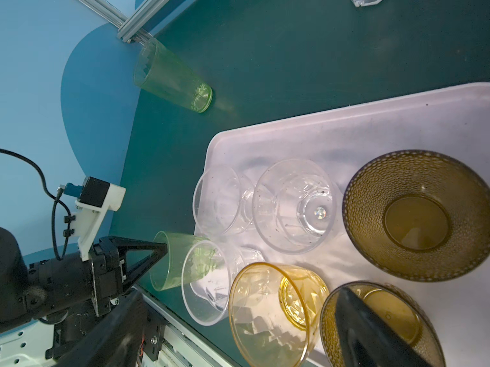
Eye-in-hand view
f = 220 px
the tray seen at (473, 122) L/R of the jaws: Right
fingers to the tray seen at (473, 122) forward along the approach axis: 0.137 meters
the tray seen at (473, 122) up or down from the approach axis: Up
